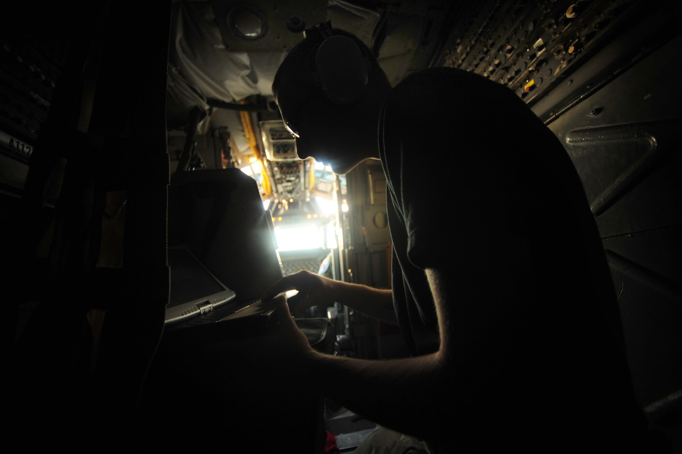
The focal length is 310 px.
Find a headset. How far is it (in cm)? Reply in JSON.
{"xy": [337, 65], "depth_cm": 60.2}
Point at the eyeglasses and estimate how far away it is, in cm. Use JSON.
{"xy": [291, 121], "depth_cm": 71.5}
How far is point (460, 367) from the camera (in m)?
0.351
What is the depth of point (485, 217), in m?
0.359
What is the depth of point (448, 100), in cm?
40.7
